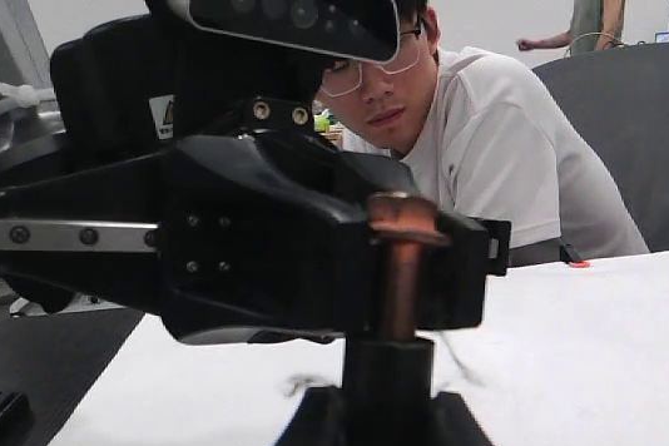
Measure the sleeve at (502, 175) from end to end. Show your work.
Actual size ≈ 16.4 cm
Endpoints: (486, 108), (520, 246)
Apparent size = √((520 - 486)² + (246 - 108)²) = 142 px
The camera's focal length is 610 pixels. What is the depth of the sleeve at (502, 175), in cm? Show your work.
Distance = focal length × actual size / apparent size = 610 × 16.4 / 142 = 70.5 cm
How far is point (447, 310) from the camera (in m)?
0.117
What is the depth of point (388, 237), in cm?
10.9
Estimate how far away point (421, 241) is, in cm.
11.0
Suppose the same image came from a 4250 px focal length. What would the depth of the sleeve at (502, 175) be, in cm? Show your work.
Distance = focal length × actual size / apparent size = 4250 × 16.4 / 142 = 490.8 cm
